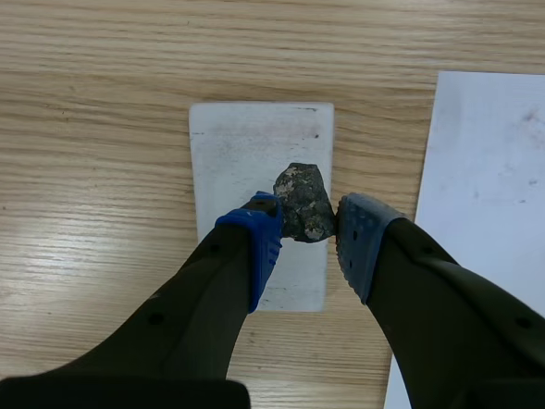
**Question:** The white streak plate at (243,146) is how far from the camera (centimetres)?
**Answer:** 15.6 centimetres

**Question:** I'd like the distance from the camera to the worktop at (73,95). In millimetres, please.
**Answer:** 171 millimetres

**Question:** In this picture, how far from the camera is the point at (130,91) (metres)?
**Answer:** 0.168 metres

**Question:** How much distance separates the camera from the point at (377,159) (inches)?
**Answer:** 6.6 inches

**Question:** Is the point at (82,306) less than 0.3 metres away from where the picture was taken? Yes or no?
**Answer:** yes

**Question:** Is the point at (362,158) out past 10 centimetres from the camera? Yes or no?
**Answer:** yes

